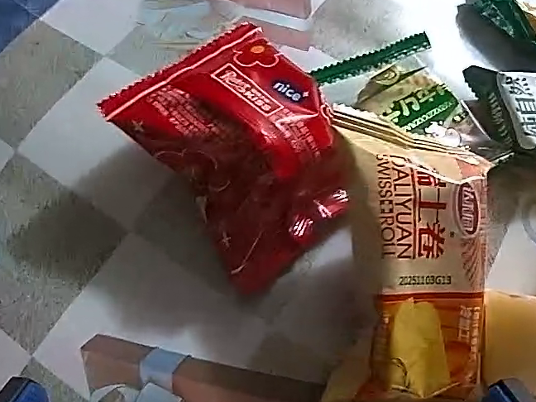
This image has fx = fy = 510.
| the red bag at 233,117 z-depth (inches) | 6.7 |
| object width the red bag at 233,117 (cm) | 6.1 |
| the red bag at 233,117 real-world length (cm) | 8.8 |
